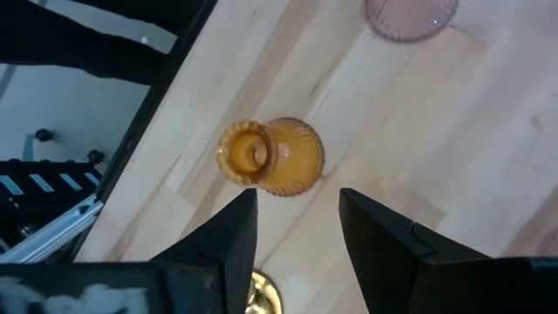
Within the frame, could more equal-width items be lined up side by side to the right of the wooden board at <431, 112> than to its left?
no

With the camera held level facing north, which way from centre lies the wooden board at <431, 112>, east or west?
east

